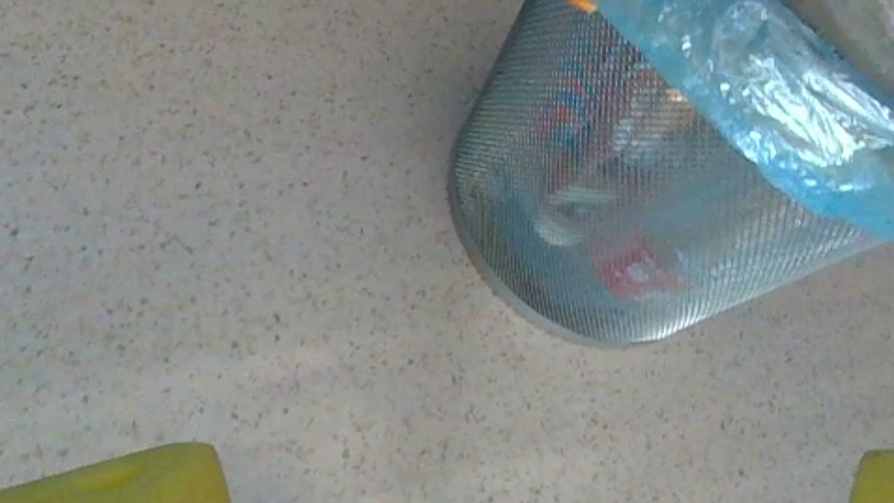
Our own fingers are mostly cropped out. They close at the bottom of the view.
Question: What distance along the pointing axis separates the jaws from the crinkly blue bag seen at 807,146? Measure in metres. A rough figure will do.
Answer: 0.14 metres

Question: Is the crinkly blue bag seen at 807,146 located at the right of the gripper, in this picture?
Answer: yes

